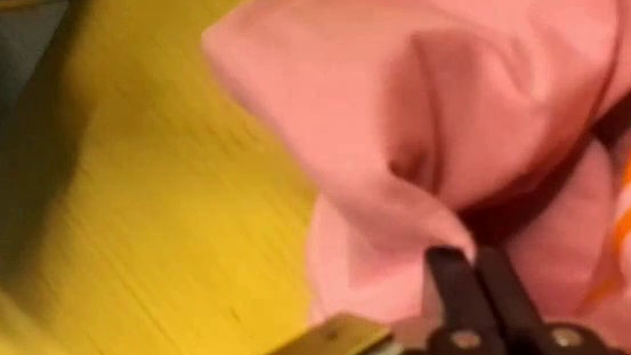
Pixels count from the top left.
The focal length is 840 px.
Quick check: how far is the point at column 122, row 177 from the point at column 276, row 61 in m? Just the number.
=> 0.186
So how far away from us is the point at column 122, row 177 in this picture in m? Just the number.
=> 0.362
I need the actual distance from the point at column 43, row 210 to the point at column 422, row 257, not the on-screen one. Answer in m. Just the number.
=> 0.262
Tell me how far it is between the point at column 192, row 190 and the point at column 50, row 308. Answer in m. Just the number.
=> 0.125
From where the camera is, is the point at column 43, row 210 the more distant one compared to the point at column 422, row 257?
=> Yes.
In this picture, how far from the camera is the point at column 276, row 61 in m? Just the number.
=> 0.193
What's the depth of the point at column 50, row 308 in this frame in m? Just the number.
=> 0.416
